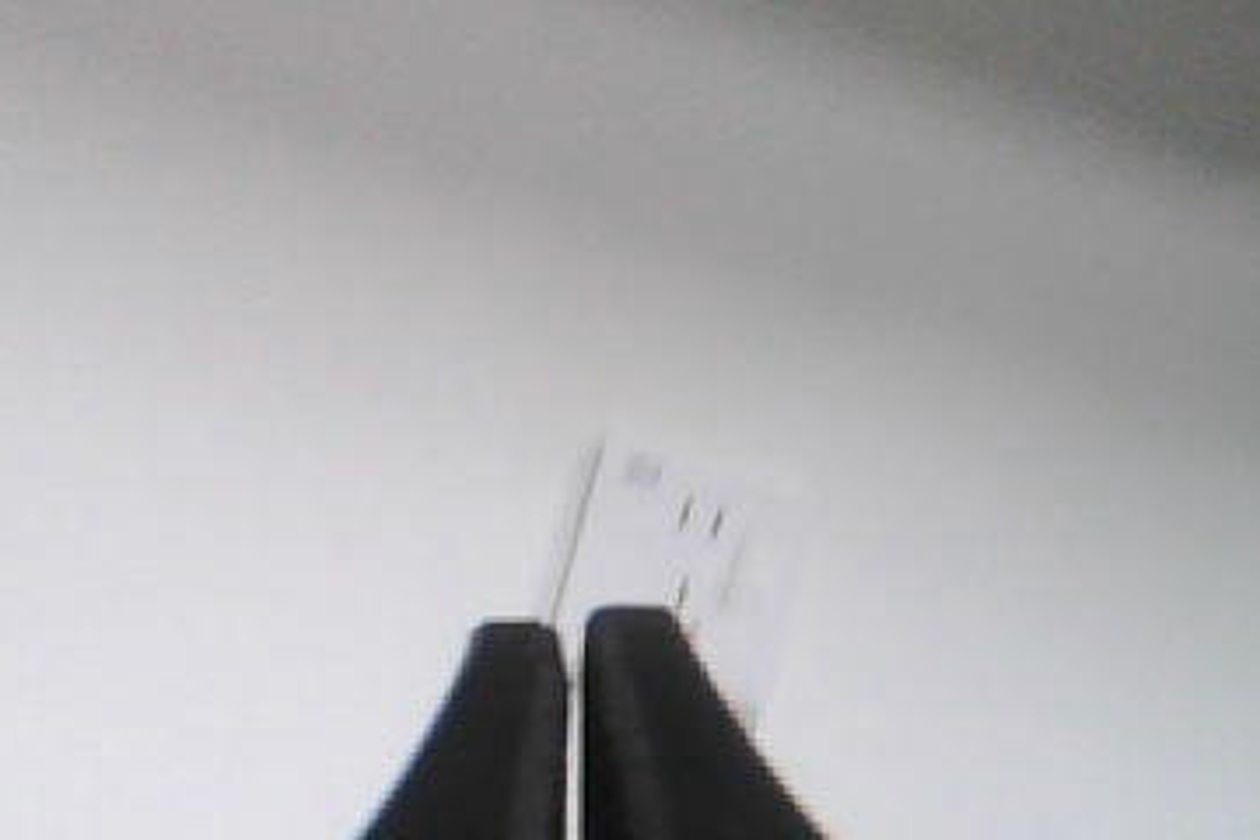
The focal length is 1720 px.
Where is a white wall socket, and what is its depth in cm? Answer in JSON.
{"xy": [670, 537], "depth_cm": 61.4}
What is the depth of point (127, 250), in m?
0.57
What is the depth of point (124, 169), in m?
0.57
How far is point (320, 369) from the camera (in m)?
0.58
